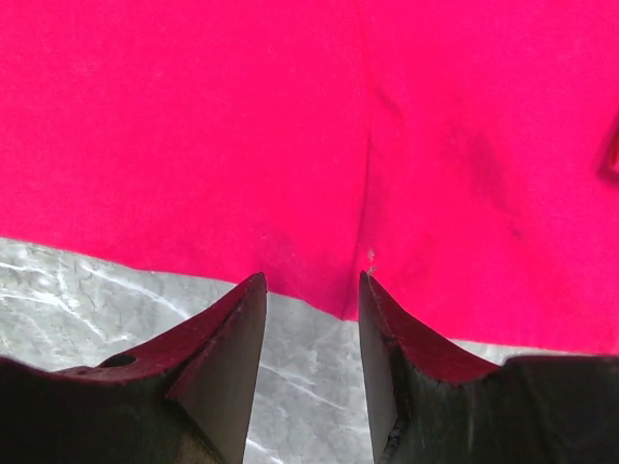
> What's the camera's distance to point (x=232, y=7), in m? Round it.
0.13m.
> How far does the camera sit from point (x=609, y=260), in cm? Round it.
Looks like 17cm.
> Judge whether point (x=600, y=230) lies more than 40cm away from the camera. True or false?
false
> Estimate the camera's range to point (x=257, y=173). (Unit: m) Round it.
0.16m or so.
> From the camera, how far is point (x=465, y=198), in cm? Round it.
16cm or so.
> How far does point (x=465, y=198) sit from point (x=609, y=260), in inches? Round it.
~3in
